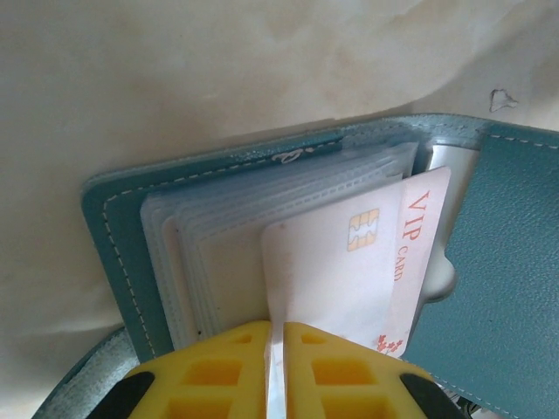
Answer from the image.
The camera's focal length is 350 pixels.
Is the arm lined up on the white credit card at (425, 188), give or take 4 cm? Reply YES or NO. NO
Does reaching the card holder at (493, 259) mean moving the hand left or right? Right
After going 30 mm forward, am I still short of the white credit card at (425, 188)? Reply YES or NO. NO
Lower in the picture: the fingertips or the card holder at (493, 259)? The fingertips
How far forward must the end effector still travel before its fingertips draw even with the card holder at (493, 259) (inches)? Around 0.5 in
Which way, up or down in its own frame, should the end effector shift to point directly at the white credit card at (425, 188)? Up
